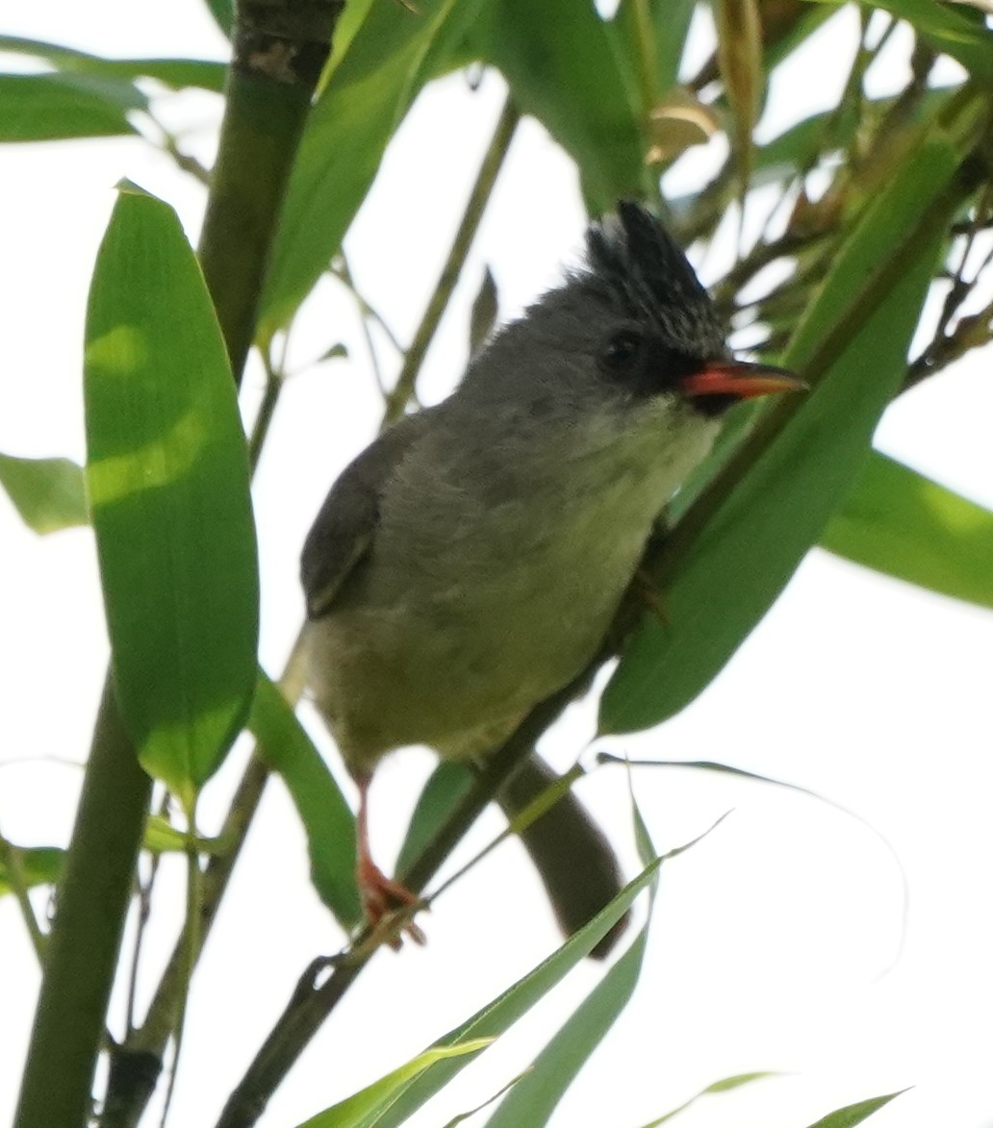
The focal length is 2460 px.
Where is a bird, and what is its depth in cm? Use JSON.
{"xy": [515, 534], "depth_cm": 27.7}
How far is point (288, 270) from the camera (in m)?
0.24
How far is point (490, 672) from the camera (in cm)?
27.6
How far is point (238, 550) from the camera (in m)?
0.21
